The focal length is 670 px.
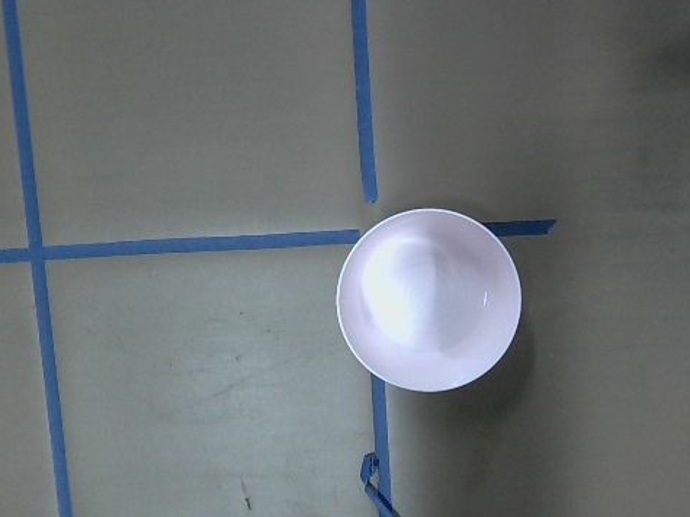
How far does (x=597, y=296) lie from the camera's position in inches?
18.24

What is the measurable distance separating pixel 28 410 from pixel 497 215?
371mm

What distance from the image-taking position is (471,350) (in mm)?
455

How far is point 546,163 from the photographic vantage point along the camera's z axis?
1.506 ft

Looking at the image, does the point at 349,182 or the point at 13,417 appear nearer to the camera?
the point at 349,182

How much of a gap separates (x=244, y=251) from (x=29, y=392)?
192mm

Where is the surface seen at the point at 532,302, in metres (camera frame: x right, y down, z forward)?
(0.133, 0.031, 0.468)

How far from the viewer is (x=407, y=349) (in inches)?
18.64

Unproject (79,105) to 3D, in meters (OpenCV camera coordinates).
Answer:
(-0.183, -0.106, 0.486)

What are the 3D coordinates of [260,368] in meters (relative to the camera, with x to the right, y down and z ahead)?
(-0.061, 0.080, 0.491)

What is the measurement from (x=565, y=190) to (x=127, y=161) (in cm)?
30.7

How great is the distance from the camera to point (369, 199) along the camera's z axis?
0.472 metres

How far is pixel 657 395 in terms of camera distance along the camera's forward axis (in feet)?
1.526

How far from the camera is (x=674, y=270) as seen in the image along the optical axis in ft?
1.498

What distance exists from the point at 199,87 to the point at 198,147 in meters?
0.040

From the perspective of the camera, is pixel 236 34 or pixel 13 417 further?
pixel 13 417

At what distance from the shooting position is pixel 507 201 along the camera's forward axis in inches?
18.27

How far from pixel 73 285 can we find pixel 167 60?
0.567ft

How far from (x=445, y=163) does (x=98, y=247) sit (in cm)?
25.3

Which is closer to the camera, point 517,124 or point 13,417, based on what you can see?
point 517,124

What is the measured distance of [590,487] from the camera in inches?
18.72
